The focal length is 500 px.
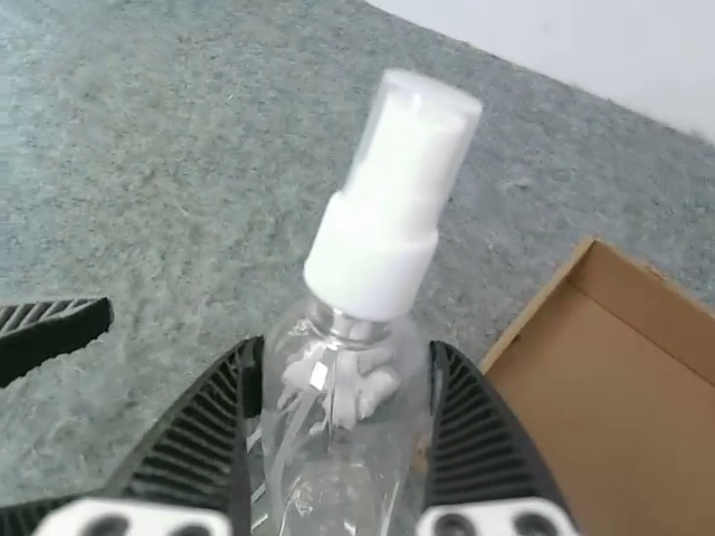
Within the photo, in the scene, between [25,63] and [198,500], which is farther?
[25,63]

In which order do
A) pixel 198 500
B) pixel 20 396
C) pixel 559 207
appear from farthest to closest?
pixel 559 207 → pixel 20 396 → pixel 198 500

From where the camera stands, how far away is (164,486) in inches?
3.20

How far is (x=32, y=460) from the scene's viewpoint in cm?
27.5

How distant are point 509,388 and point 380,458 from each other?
0.22m

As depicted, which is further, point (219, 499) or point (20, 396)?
point (20, 396)

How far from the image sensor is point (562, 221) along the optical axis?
42.6 centimetres

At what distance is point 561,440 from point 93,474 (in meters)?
0.27

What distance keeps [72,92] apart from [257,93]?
15.3 cm

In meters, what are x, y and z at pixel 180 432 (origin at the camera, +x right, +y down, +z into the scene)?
(-0.034, 0.030, 0.093)

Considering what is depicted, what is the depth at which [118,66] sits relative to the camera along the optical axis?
0.45 metres

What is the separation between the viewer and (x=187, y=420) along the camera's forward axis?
96 mm

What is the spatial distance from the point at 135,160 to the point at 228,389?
33.2 cm

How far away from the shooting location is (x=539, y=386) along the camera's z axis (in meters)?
0.34

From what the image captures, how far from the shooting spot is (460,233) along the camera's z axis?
1.355ft

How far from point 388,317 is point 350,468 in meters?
0.05

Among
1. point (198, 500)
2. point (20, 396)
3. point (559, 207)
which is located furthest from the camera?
point (559, 207)

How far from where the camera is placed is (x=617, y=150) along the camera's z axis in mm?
475

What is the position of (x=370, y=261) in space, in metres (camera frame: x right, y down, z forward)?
(0.001, -0.001, 0.106)

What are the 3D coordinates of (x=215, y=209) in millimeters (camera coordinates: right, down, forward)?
(-110, -43, 367)

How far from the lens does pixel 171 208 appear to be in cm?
36.3

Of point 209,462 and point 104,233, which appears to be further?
point 104,233

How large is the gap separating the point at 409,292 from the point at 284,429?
0.05 m
